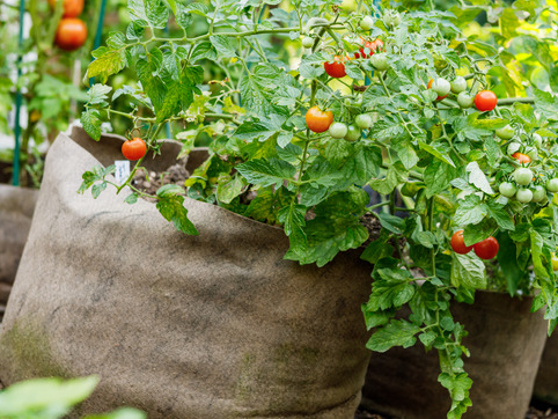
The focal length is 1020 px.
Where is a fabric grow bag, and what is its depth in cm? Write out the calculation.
Location: (188, 321)
Edges: (28, 241), (354, 404)
Apparent size = sqrt((354 - 28)^2 + (404 - 241)^2) = 364 px
True size: about 42.3 cm
Distance = focal length * true size / apparent size = 1020 * 42.3 / 364 = 118.5 cm
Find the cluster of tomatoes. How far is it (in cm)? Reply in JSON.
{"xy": [70, 16], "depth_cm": 189.1}
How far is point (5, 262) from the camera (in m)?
1.663
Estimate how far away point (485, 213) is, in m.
1.046
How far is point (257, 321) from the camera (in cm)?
117.8
